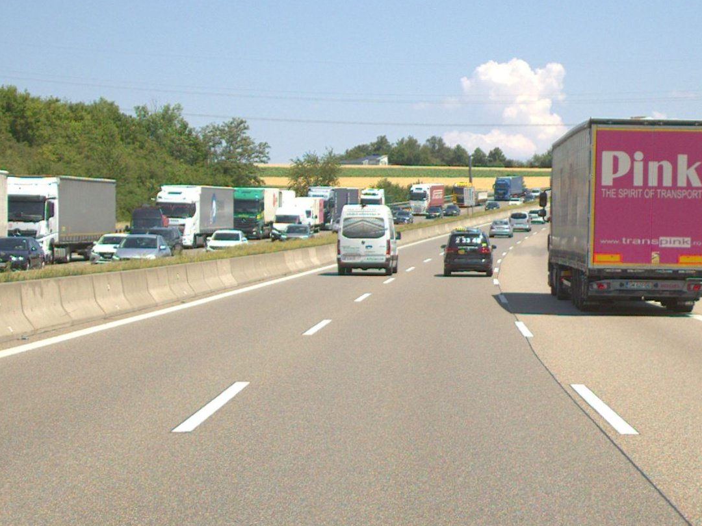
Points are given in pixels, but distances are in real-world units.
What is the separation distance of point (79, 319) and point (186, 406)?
16997 mm

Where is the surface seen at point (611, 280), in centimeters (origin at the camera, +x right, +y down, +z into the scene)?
(519, 34, 4419)

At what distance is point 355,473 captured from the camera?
1470 cm

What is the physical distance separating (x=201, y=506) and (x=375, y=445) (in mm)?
4049

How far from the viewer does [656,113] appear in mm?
44006

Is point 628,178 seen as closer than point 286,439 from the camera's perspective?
No

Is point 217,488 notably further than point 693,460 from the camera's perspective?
No

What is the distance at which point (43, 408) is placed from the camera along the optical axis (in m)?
19.8

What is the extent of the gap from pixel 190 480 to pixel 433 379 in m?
10.5

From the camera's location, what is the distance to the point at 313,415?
19316 millimetres

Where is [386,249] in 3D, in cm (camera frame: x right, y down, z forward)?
(125, -47, 7864)

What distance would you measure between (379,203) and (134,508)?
66.2 metres

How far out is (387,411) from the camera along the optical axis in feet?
64.6

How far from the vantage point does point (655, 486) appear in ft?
45.9

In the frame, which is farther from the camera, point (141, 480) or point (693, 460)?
point (693, 460)

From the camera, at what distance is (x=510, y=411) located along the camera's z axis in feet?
65.1

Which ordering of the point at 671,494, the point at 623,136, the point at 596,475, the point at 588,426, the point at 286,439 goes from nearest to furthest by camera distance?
the point at 671,494, the point at 596,475, the point at 286,439, the point at 588,426, the point at 623,136

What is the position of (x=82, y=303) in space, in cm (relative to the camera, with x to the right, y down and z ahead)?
(-455, 68, 3795)

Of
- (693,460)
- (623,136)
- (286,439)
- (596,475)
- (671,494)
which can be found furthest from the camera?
(623,136)

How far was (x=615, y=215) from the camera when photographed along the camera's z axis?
143 ft

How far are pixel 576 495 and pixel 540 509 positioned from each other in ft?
2.29

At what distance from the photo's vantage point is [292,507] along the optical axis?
12.8 meters

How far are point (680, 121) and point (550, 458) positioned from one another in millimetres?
28563
